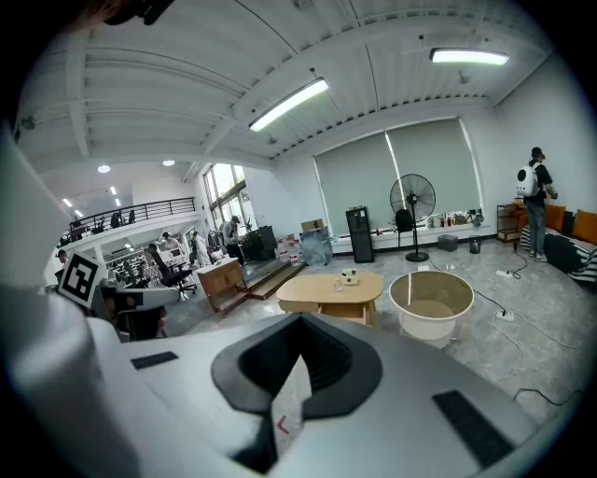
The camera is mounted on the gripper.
[request] I'd like the distance from the camera to the point at x=360, y=271. (Unit: feet) Leave out the unit.
[reply] 7.8
[request] The point at x=348, y=317: less than 1.3 feet from camera? Answer yes or no.
[reply] No.
[request] How much distance separates the camera from the point at x=400, y=248, in feet? Leave out the unit.
[reply] 8.9
[request] Give me the range from the camera to the point at x=355, y=265. (Unit: feet) Leave out the unit.
[reply] 8.8
[request] Between the point at x=360, y=271 and the point at x=358, y=245, how far is it, in feet? Leave out the unit.
[reply] 1.7
